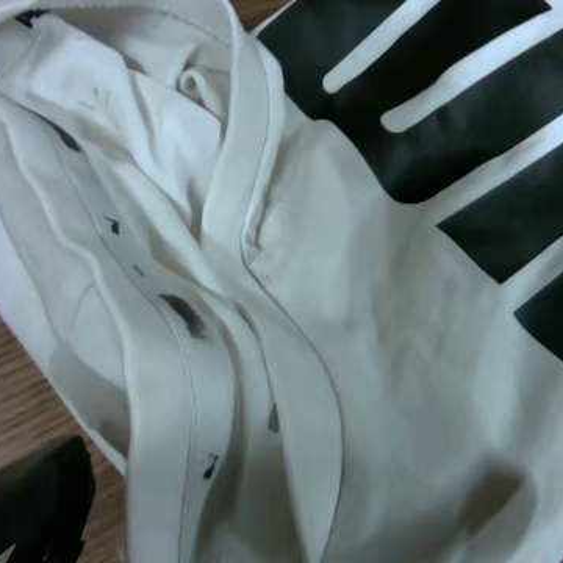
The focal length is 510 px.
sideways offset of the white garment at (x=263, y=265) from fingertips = Left by 0.8 in
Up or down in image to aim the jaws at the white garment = Up
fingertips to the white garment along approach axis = 1.9 in
